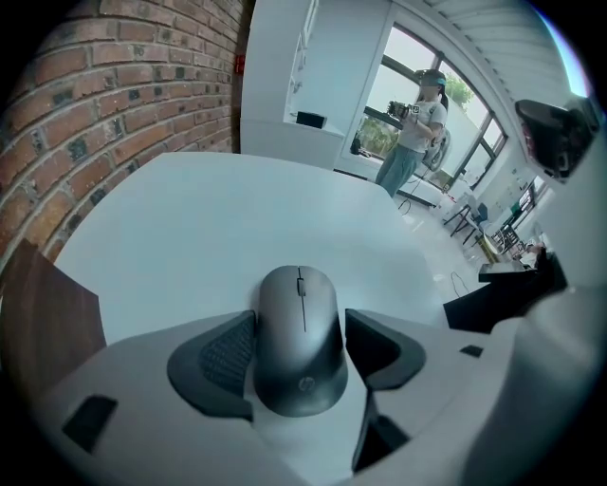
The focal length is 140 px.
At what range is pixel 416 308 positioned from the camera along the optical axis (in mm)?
140

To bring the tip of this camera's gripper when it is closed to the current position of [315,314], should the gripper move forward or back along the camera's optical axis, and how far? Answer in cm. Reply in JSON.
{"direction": "back", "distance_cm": 2.7}

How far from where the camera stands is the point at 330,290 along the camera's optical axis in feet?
0.321

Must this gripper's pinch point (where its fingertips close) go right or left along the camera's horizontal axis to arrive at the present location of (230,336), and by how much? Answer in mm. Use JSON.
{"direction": "left", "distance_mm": 43}

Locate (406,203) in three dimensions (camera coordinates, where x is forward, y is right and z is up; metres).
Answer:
(2.180, 1.838, 0.678)

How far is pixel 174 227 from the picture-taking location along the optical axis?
14.2 centimetres

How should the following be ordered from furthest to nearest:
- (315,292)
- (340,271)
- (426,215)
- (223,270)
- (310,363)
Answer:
(426,215)
(340,271)
(223,270)
(315,292)
(310,363)

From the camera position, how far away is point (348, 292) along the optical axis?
0.138 m

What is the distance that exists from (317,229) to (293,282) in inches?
4.01

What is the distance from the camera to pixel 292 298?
8.8 centimetres

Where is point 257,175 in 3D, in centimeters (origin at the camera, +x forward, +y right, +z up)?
(23.8, -8.2, 12.0)

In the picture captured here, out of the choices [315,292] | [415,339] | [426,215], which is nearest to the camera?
[415,339]

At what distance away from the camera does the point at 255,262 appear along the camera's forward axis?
0.456ft

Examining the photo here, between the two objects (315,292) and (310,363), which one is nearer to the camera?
(310,363)

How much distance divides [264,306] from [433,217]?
332.8 centimetres

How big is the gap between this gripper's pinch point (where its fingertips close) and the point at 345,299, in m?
0.042

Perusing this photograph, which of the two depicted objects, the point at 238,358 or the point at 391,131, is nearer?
the point at 238,358

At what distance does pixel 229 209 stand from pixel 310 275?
14.5 centimetres

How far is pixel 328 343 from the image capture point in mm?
74

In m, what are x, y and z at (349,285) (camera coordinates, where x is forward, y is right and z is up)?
(0.144, 0.049, -0.046)

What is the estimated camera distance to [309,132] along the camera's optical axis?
27.24 inches

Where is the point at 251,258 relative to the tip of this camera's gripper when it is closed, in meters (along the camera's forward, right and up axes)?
(0.030, -0.060, 0.036)

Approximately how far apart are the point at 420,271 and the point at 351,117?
87.42 inches

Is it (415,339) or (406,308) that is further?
(406,308)

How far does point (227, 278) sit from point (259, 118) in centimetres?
88.6

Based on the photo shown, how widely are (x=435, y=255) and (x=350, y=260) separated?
217.5cm

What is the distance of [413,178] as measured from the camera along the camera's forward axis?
205.0 cm
